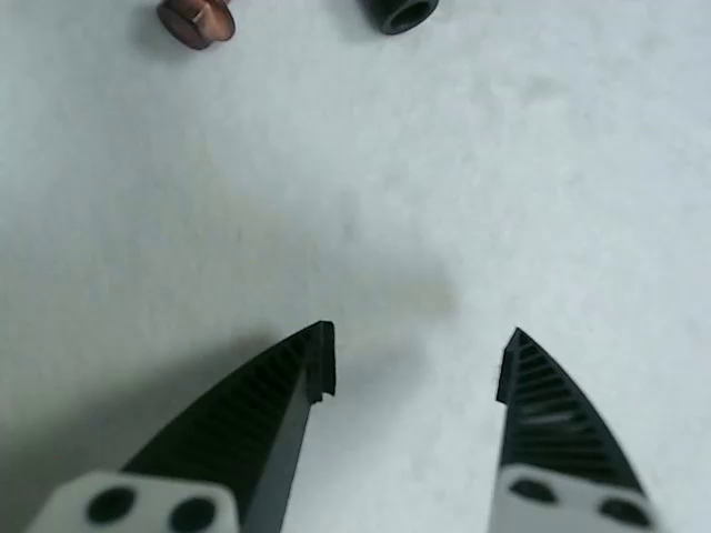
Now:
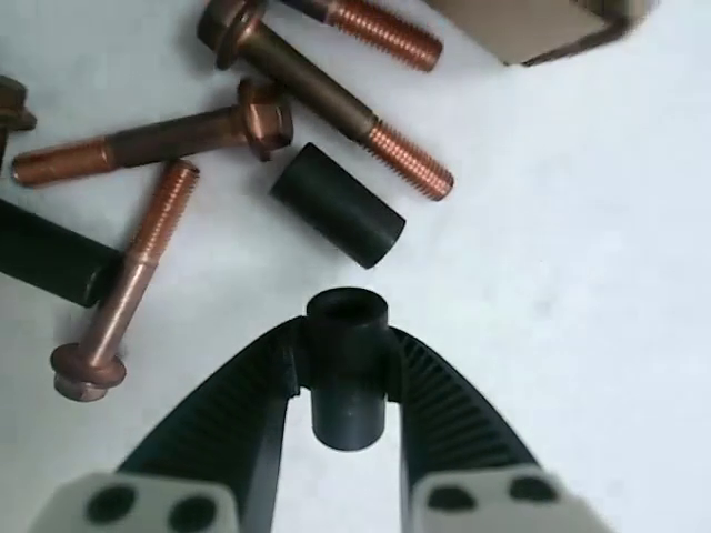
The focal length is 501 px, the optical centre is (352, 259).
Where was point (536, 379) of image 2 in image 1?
[644, 126]
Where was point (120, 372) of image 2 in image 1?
[204, 33]
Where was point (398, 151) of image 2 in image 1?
out of view
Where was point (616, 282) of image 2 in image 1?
[701, 32]
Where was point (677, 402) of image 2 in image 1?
out of view
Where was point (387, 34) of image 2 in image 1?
out of view
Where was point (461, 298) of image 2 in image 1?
[567, 27]
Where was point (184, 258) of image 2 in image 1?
out of view
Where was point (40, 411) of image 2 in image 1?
[68, 117]
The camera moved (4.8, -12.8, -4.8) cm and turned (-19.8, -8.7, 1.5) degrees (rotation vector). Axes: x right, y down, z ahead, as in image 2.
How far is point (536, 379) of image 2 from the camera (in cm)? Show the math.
Same point in image 1: (644, 126)
Lens distortion: small
Without the rotation = (644, 126) rotated by (19.8, 8.7, -1.5) degrees = (823, -134)
Shift in y = -134 - 379 = -513 px
Pixels from centre = -134 - 259 = -393 px
Depth = (focal length * move down - pixels from centre * move ahead) / shift = (501 * (-12.8) - (-393) * (-4.8)) / (-513) = (-6412.8 - 1886.4) / (-513) = -8299.2 / (-513) = 16.2 cm
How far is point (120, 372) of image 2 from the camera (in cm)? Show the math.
Same point in image 1: (204, 33)
Lens distortion: small
Without the rotation = (204, 33) rotated by (19.8, 8.7, -1.5) degrees = (248, -206)
Shift in y = -206 - 372 = -578 px
Pixels from centre = -206 - 259 = -465 px
Depth = (focal length * move down - pixels from centre * move ahead) / shift = (501 * (-12.8) - (-465) * (-4.8)) / (-578) = (-6412.8 - 2232) / (-578) = -8644.8 / (-578) = 15.0 cm
